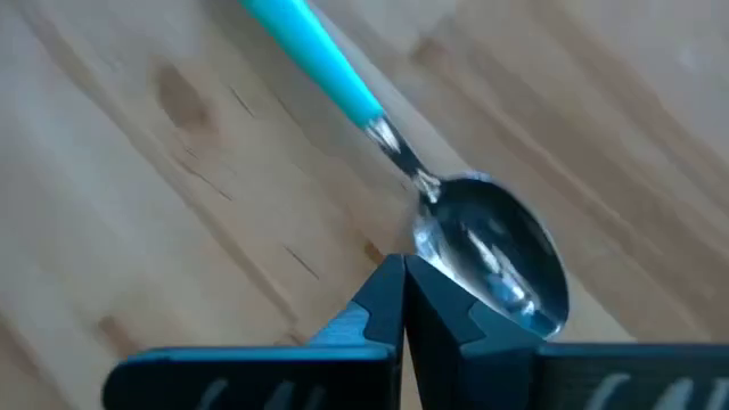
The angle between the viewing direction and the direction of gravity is 16°.
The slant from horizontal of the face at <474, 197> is 3°.
